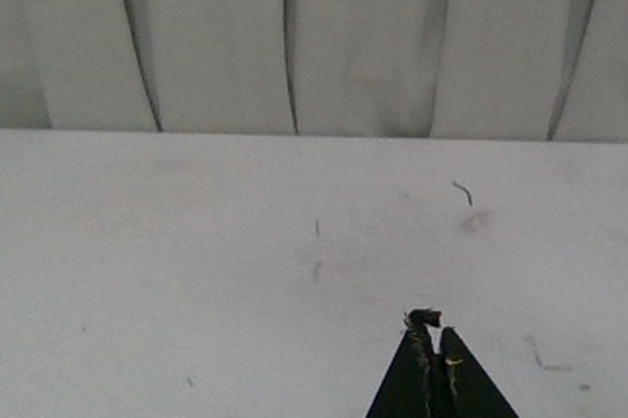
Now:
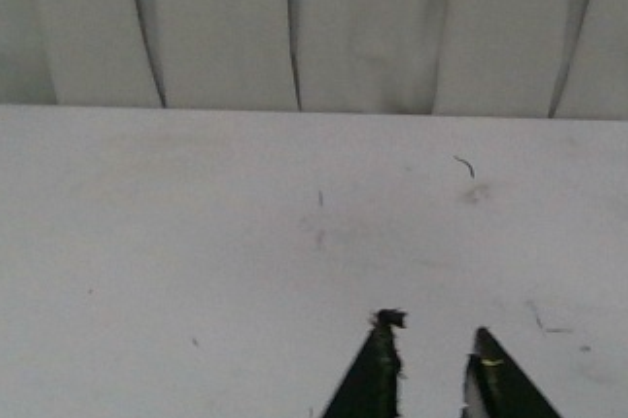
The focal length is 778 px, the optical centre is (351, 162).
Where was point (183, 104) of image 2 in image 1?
[179, 127]
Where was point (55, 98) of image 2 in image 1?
[49, 122]
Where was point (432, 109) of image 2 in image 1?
[430, 133]
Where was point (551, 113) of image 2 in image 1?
[549, 137]
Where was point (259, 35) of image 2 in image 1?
[255, 61]
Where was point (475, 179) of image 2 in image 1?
[473, 207]
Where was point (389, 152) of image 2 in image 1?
[386, 178]
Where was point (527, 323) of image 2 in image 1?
[526, 360]
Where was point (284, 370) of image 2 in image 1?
[280, 412]
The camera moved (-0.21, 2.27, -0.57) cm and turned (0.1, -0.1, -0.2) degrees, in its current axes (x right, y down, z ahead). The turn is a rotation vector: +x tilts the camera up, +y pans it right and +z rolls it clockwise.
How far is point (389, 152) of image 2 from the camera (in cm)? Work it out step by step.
Same point in image 1: (386, 178)
Lens distortion: small
With the camera's turn undone = (386, 178) rotated by (-0.1, 0.1, 0.2) degrees = (387, 179)
Parallax in y = 179 - 152 = 27 px
Pixels from centre = 179 - 162 = 17 px
Depth = (focal length * move down - pixels from centre * move ahead) / parallax = (778 * 2.27 - 17 * (-0.57)) / 27 = (1766.06 - (-9.69)) / 27 = 1775.75 / 27 = 65.8 cm
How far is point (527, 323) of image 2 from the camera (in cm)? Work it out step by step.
Same point in image 1: (526, 360)
Lens distortion: small
With the camera's turn undone = (526, 360) rotated by (-0.1, 0.1, 0.2) degrees = (527, 362)
Parallax in y = 362 - 323 = 39 px
Pixels from centre = 362 - 162 = 200 px
Depth = (focal length * move down - pixels from centre * move ahead) / parallax = (778 * 2.27 - 200 * (-0.57)) / 39 = (1766.06 - (-114)) / 39 = 1880.06 / 39 = 48.2 cm
